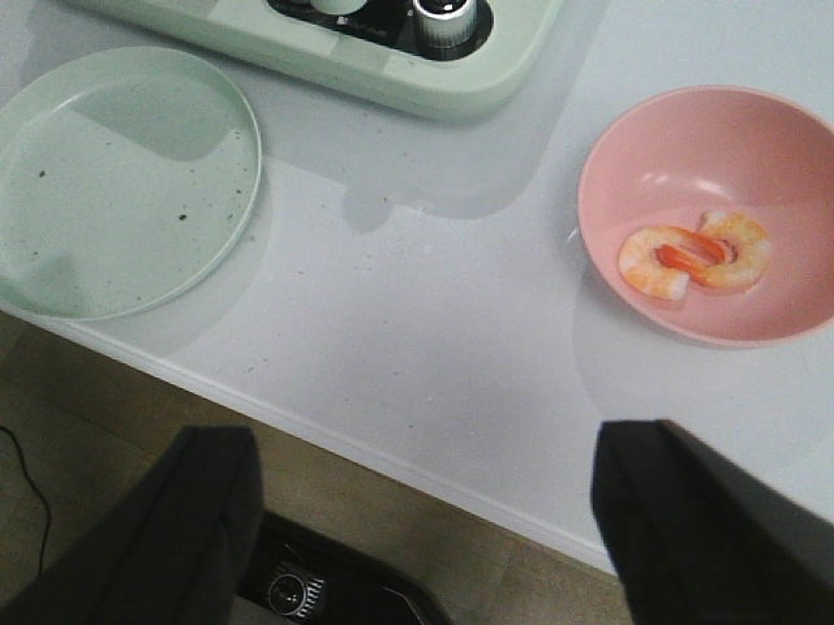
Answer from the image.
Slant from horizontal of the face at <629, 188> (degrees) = 53
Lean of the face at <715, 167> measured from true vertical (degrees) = 33
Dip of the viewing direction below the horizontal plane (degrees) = 71
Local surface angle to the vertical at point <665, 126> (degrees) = 31
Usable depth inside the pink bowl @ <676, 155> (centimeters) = 4.9
